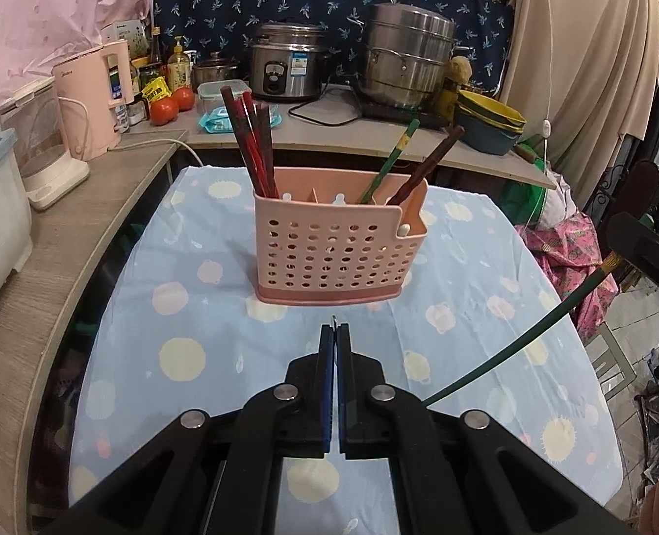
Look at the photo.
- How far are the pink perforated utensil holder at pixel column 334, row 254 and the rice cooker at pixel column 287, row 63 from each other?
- Roughly 72.6 cm in a straight line.
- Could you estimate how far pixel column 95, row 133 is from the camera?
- About 44.6 cm.
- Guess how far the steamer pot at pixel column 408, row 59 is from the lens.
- 65.7 cm from the camera.
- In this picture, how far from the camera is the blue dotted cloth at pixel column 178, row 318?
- The depth is 31.3 cm.
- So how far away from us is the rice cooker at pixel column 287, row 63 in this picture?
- Its depth is about 72.5 cm.
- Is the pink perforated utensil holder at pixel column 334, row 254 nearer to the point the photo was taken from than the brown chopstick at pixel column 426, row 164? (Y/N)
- N
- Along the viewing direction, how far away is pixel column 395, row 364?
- Approximately 31.5 cm.
